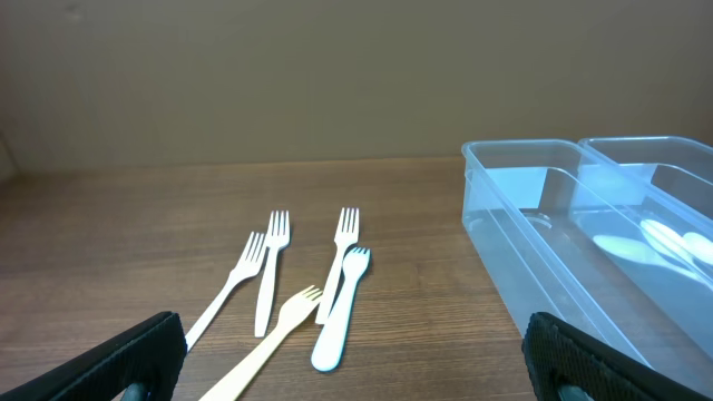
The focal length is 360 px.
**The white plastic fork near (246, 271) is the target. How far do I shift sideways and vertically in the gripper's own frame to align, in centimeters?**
It's 11.5 cm to the left and 15.8 cm down.

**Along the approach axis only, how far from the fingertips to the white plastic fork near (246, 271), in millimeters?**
235 mm or so.

